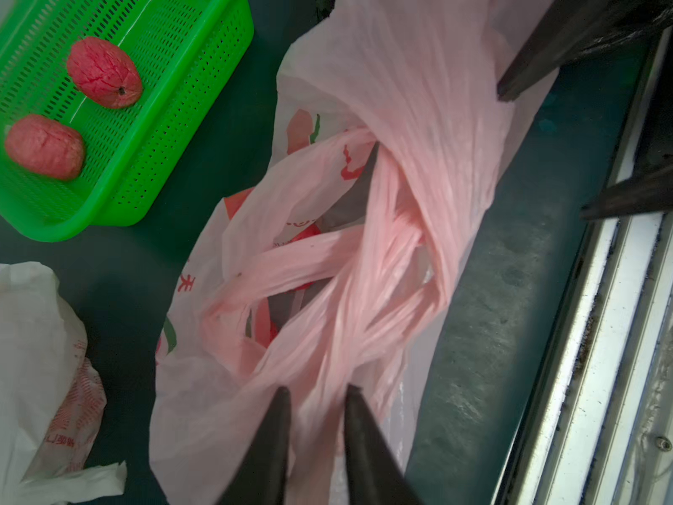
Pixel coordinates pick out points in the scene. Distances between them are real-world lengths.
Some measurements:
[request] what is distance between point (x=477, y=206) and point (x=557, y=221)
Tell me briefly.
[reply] I get 23.1 cm.
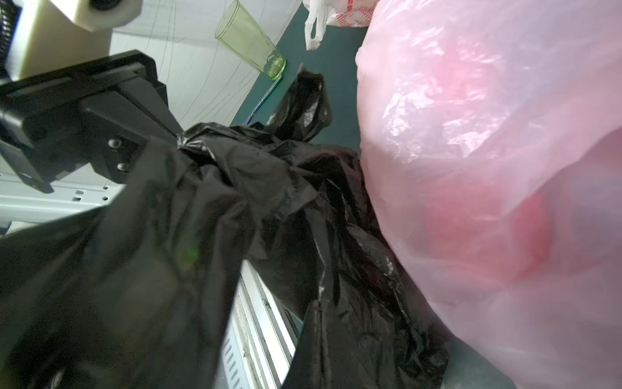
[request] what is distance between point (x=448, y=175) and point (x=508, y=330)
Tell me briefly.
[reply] I get 7.3 cm.
